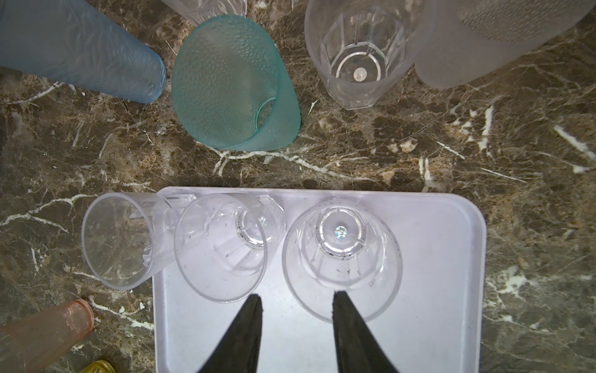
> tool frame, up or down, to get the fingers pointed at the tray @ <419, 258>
down
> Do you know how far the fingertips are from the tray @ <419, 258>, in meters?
0.180 m
